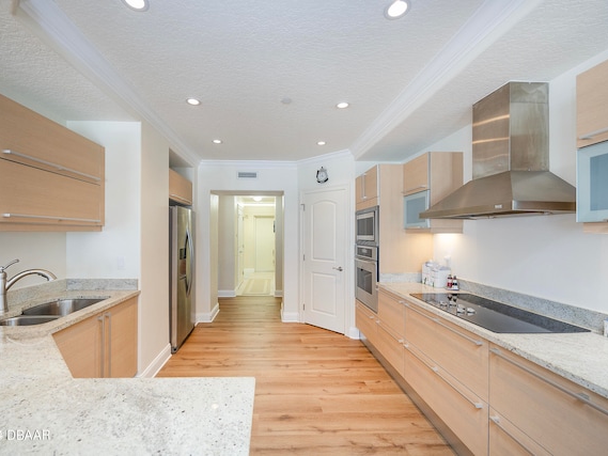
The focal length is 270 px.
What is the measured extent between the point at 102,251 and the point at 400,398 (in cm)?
289

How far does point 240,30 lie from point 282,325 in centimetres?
371

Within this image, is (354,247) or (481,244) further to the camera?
(354,247)

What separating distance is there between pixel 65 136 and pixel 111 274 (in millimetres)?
1164

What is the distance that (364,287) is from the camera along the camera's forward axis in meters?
3.30

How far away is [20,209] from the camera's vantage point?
1609 millimetres

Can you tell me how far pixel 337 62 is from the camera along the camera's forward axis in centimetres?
183

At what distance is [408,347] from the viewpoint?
2.22m

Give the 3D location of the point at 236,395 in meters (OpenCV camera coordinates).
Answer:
(-0.20, 0.49, 0.81)

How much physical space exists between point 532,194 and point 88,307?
2.98 meters

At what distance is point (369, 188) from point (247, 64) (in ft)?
6.31

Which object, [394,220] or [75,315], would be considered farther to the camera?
[394,220]

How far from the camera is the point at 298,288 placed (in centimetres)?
437

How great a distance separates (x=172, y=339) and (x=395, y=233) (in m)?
2.82

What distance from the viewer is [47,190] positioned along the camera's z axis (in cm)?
179

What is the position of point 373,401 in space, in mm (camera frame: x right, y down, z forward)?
(592, 1467, 2322)

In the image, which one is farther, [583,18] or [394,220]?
[394,220]

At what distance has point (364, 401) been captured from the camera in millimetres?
2324

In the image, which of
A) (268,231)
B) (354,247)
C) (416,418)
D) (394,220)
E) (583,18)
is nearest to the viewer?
(583,18)

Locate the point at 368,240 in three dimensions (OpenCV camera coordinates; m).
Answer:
(0.76, 0.15, 3.25)

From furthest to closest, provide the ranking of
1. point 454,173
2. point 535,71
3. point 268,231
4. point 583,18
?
point 268,231, point 454,173, point 535,71, point 583,18

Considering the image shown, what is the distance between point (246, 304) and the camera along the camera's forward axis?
538cm

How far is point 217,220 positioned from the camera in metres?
4.98
